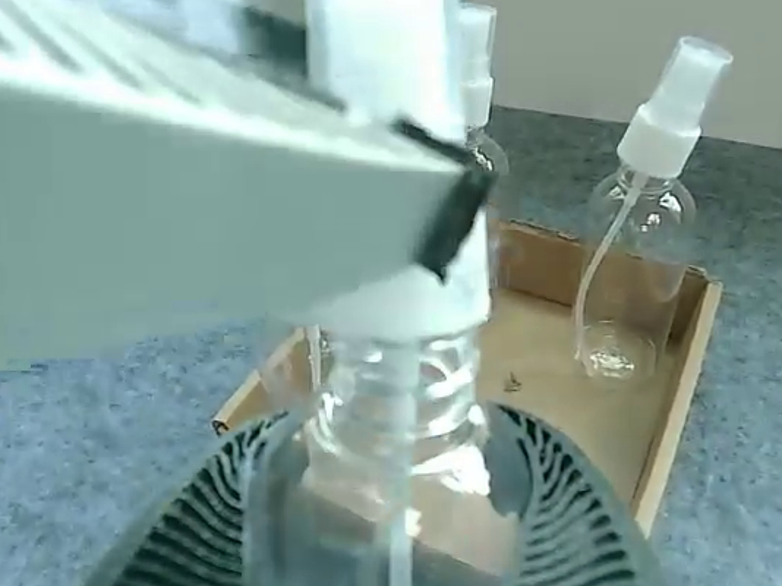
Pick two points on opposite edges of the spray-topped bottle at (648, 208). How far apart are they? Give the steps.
Real span ≈ 3.7 cm
Endpoints: (590, 196), (693, 218)
Span in the image = √((693 − 590)² + (218 − 196)²) = 105 px
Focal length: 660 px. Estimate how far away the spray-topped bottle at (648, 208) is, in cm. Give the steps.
Distance from the camera = focal length × real span / span in the image = 660 × 3.7 / 105 = 23.3 cm
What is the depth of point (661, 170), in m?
0.220
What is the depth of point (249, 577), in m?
0.085
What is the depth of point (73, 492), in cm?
27.1
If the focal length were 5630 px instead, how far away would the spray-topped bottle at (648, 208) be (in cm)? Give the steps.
Distance from the camera = focal length × real span / span in the image = 5630 × 3.7 / 105 = 198.4 cm
